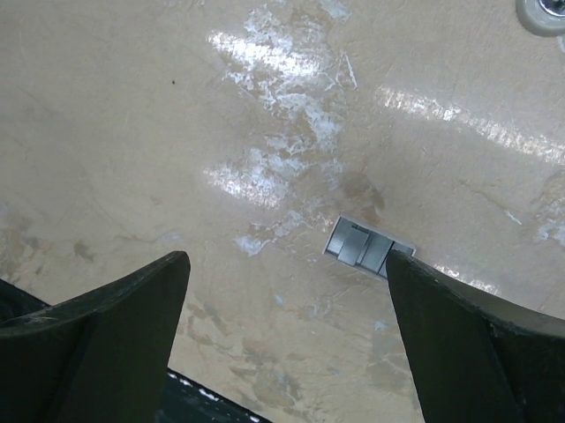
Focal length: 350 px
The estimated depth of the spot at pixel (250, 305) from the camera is 273 mm.
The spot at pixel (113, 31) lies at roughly 258 mm from the camera.
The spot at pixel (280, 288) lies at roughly 263 mm from the camera.
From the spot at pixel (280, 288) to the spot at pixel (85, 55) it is 237 mm.
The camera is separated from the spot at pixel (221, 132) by 251 mm.
